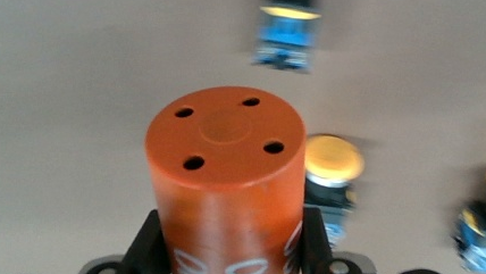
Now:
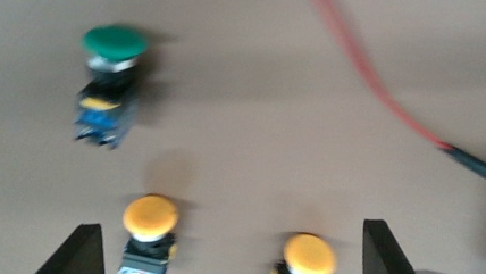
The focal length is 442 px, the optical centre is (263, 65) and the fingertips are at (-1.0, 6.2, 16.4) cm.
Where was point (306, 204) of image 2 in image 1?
out of view
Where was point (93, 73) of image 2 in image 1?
out of view
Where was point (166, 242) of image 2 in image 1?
[346, 188]
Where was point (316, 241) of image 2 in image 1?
out of view
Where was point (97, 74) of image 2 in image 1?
out of view
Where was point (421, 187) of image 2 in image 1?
out of view
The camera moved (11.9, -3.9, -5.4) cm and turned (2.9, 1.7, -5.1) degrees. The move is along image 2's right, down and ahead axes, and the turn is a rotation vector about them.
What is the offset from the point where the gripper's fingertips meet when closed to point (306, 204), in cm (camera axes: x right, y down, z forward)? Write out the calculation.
Match in image 1: out of view, so can't triangulate
Depth ~ 35.2 cm
Right of the camera = (x - centre x) * depth / focal length = (306 - 263) * 35.2 / 442 = 3.4 cm
Down from the camera = (y - centre y) * depth / focal length = (204 - 65) * 35.2 / 442 = 11.1 cm
Offset = (right, down, depth) - fingertips = (3.4, 11.1, 35.2) - (-1.0, 6.2, 16.4) = (4.4, 4.9, 18.8) cm
Between the fingers? no
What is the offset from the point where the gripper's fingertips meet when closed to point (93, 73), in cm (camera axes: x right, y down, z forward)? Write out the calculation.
Match in image 1: out of view, so can't triangulate
Depth ~ 28.7 cm
Right of the camera = (x - centre x) * depth / focal length = (93 - 263) * 28.7 / 442 = -11.0 cm
Down from the camera = (y - centre y) * depth / focal length = (73 - 65) * 28.7 / 442 = 0.5 cm
Offset = (right, down, depth) - fingertips = (-11.0, 0.5, 28.7) - (-1.0, 6.2, 16.4) = (-10.0, -5.7, 12.3) cm
Between the fingers? no
